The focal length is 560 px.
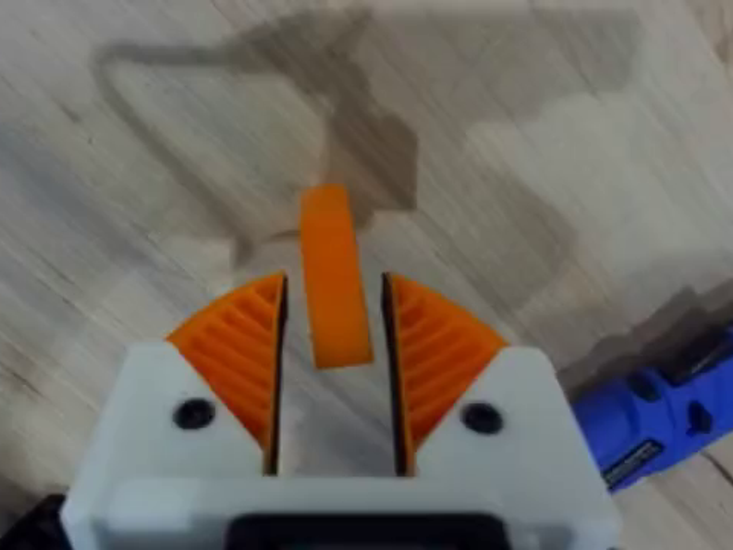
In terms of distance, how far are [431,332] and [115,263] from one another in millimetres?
160

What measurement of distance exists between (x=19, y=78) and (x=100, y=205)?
0.195 ft

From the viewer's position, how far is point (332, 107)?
23.4 cm

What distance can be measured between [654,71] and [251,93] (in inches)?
6.62

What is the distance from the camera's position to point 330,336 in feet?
0.61

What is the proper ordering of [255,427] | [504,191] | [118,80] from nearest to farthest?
[255,427], [118,80], [504,191]

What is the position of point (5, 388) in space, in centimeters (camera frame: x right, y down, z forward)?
(-18.3, 5.8, 27.1)

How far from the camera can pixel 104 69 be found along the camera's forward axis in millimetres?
220

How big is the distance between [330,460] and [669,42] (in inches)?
9.94

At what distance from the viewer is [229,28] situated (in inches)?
8.60

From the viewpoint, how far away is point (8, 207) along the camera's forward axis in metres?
0.24

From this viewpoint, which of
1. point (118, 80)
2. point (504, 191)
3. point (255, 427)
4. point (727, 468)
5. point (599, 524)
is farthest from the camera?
point (727, 468)

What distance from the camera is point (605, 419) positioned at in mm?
269

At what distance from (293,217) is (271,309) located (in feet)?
0.27

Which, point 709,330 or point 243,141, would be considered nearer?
point 243,141

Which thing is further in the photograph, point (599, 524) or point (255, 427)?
point (255, 427)

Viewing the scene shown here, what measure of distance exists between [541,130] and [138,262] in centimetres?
19.0

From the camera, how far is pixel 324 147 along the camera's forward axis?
24.0cm

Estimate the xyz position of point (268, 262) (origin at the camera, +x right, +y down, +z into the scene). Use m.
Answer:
(-0.046, -0.006, 0.258)

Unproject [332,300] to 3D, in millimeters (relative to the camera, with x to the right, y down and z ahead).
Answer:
(-12, 8, 186)

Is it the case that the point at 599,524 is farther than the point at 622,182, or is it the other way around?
the point at 622,182

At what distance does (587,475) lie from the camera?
0.13 metres

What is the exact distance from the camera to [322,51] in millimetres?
225
